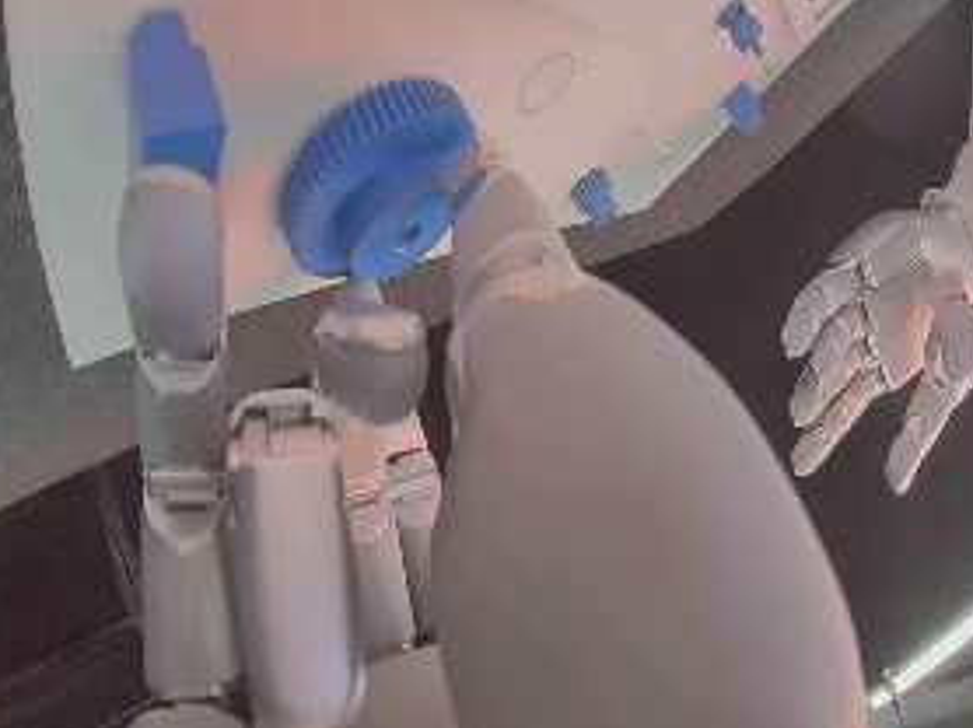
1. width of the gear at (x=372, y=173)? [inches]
2 in
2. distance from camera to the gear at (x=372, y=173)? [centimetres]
11 cm
